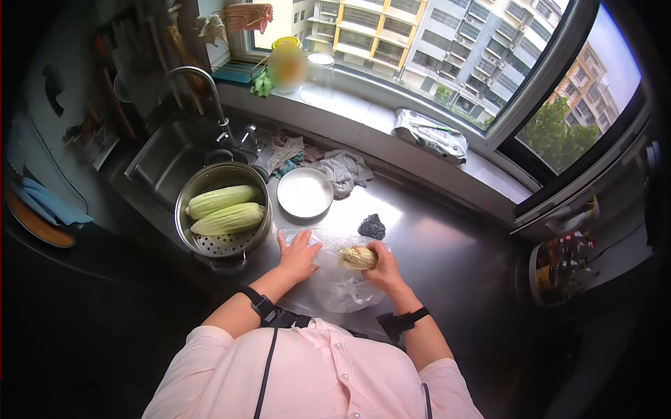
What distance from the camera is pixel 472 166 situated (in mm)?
619

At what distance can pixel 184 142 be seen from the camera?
2.863 feet

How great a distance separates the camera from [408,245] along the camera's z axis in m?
0.773

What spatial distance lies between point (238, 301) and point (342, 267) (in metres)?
0.244

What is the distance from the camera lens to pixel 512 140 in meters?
0.592

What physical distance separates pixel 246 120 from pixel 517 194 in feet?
3.595

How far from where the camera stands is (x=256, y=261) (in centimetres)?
50.4

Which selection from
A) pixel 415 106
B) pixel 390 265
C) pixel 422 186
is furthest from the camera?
pixel 422 186

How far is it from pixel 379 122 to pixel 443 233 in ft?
1.583

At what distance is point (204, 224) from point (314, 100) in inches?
19.68

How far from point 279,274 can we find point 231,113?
0.667 m

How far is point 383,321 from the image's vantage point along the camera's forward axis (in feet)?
1.371

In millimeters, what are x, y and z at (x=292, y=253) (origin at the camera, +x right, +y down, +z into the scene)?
(-92, 130, 483)

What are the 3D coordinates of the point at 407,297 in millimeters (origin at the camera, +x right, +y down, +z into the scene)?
(158, 210, 400)

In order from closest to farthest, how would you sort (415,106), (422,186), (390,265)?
(390,265) < (415,106) < (422,186)

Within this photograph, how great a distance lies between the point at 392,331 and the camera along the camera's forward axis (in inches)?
15.73

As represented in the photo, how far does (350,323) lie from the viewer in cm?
59.6

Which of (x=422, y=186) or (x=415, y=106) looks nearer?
(x=415, y=106)

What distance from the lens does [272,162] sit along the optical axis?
0.697 m

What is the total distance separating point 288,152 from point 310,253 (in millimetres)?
361

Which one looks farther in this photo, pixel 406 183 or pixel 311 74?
pixel 406 183

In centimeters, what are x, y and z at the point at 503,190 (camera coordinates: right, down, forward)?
(62.1, -2.8, 60.2)

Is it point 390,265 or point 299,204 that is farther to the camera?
point 299,204
